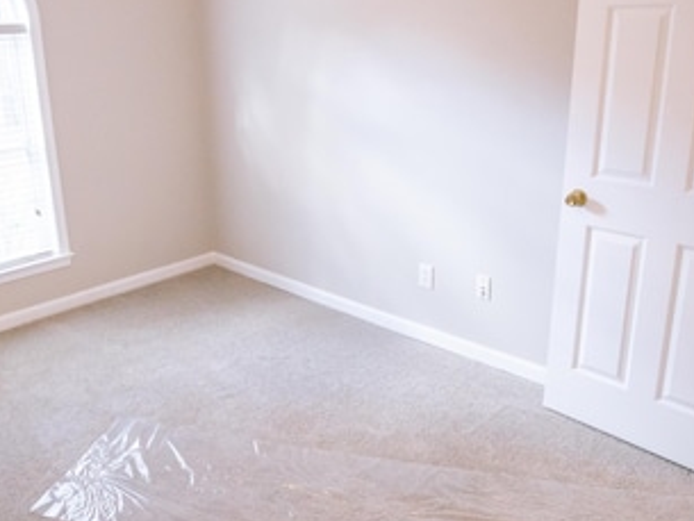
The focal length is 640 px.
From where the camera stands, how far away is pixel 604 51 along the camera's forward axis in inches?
97.0

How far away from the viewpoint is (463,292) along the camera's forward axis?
11.1ft

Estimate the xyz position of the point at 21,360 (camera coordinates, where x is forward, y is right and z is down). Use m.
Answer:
(3.29, -1.75, 0.53)

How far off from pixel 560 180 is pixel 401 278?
1.06 m

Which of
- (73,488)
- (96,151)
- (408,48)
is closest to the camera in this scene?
(73,488)

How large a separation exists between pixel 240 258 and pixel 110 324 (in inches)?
43.7

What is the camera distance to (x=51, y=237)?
3.75m

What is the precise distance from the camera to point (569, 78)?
274 cm

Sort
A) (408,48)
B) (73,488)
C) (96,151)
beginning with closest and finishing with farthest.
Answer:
(73,488), (408,48), (96,151)

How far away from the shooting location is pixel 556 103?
110 inches

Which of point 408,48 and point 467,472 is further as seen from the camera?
point 408,48

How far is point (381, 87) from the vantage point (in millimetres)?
3369

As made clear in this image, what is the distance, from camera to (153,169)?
13.6ft

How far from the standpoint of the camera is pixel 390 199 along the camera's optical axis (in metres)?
3.52

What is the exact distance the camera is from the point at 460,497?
244 centimetres

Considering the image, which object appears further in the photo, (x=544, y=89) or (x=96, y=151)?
(x=96, y=151)

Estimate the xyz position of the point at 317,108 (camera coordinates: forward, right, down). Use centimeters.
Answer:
(370, -19, -90)

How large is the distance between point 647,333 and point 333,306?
1.85 m

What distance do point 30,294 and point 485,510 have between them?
2812 millimetres

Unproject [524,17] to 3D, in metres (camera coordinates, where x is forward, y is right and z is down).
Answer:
(2.79, 0.74, -1.05)

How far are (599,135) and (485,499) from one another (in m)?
1.42

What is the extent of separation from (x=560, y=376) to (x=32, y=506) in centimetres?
220

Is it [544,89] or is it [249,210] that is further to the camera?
[249,210]
